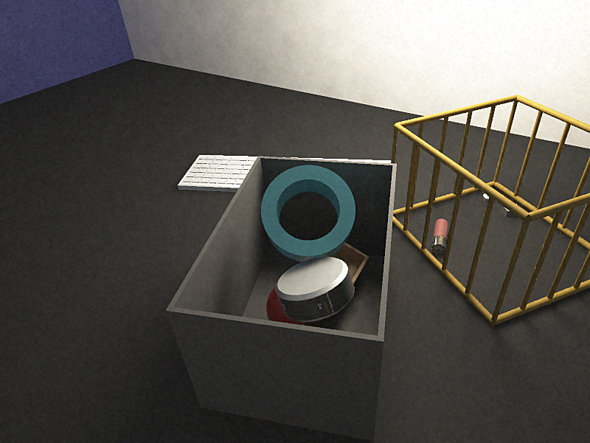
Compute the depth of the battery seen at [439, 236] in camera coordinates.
Somewhere near 68.6 cm.

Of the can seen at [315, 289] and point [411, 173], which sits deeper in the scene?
Point [411, 173].

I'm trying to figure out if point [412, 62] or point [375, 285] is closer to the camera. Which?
Point [375, 285] is nearer.

